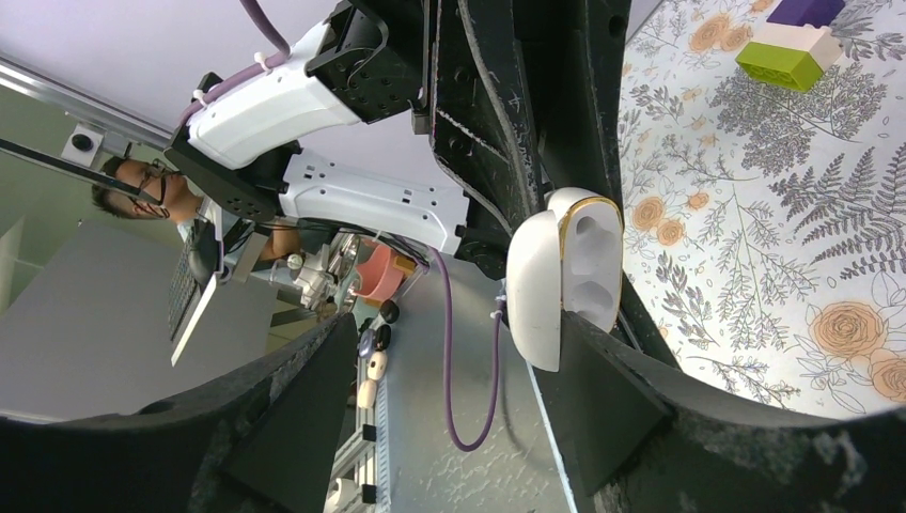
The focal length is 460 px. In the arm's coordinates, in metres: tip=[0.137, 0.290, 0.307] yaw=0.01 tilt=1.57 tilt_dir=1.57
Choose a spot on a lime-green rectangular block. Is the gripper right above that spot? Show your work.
Lime-green rectangular block: pixel (781, 66)
Where the gripper would land: (851, 474)
Error right in the image ~ 0.110 m (as if seen from straight overhead; perspective puts the point's pixel left of the landing spot)
Error up in the image ~ 0.295 m
Image right, in the arm's axes = (cos(yaw), sin(yaw)) = (cos(0.01), sin(0.01)) = (1.000, 0.010)
Image up, in the arm's axes = (-sin(yaw), cos(yaw)) = (-0.010, 1.000)
Move = error right * image right + error up * image up = 0.110 * (1.000, 0.010) + 0.295 * (-0.010, 1.000) = (0.107, 0.296) m
New position = tip + move = (0.137, 0.290) + (0.107, 0.296) = (0.244, 0.586) m
Length of the move = sqrt(0.107**2 + 0.296**2) = 0.315 m
Lined up (within 0.02 m)? 0.315 >= 0.02, so no
